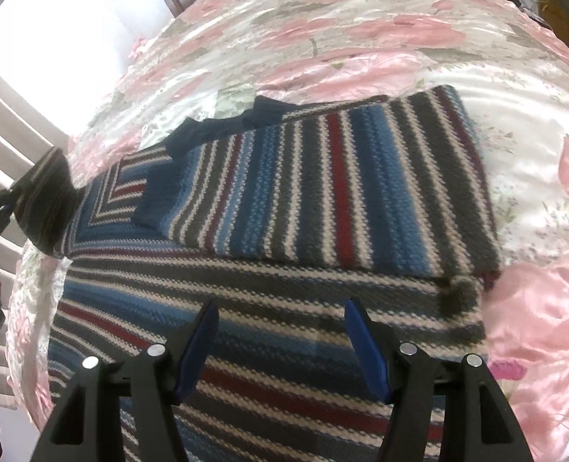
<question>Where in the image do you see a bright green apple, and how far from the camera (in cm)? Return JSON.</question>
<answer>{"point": null, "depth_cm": null}</answer>
<question>Measure the spot at (209,155) to the striped sweater at (321,190), straight line. Measure in cm. Return JSON.</question>
<answer>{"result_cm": 14.9}</answer>
